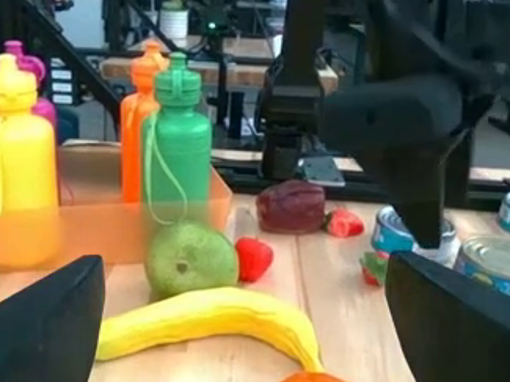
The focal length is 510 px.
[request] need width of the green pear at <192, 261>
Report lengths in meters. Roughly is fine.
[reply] 0.08 m
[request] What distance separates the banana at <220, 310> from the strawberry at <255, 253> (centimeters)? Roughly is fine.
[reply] 10 cm
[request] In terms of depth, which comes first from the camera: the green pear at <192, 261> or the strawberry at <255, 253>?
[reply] The green pear
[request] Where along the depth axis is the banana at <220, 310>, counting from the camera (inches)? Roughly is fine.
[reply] 16 in
